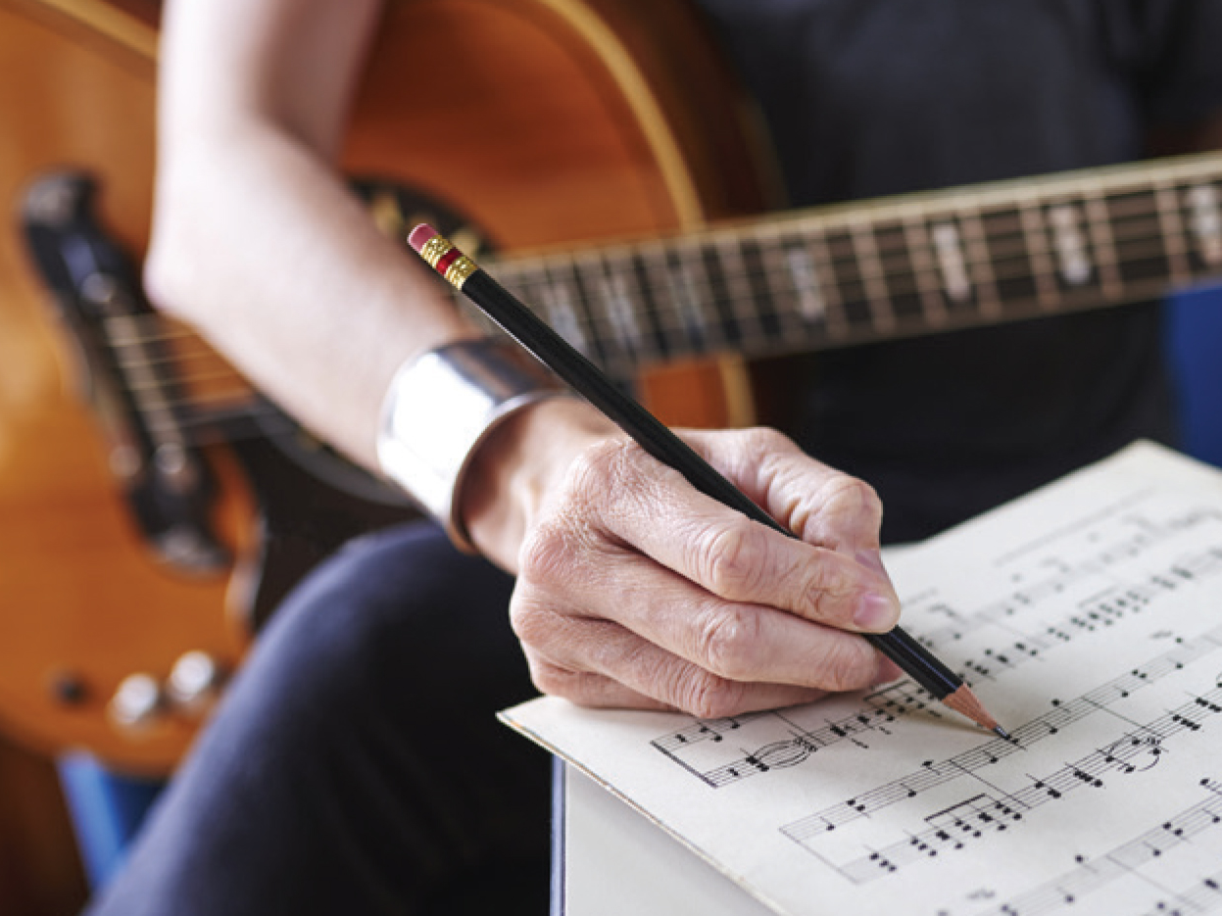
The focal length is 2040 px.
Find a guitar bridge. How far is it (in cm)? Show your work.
Pixel: (122, 371)
Edges: (50, 173), (200, 573)
Size in pixels = √((200 - 50)² + (573 - 173)²) = 427 px
Real size ≈ 16.0 cm
Depth = focal length × real size / size in pixels = 2040 × 16.0 / 427 = 76.4 cm
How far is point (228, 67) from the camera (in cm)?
65.9
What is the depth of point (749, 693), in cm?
44.3
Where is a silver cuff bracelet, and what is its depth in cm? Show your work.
Pixel: (454, 417)
Edges: (404, 489), (507, 341)
Size in pixels = √((507 - 404)² + (489 - 341)²) = 180 px
Real size ≈ 4.6 cm
Depth = focal length × real size / size in pixels = 2040 × 4.6 / 180 = 52.1 cm
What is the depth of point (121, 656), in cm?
79.4
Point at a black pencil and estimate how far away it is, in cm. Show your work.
Pixel: (665, 445)
Edges: (414, 229), (1003, 732)
Size in pixels = √((1003 - 414)² + (732 - 229)²) = 775 px
Real size ≈ 16.9 cm
Depth = focal length × real size / size in pixels = 2040 × 16.9 / 775 = 44.5 cm
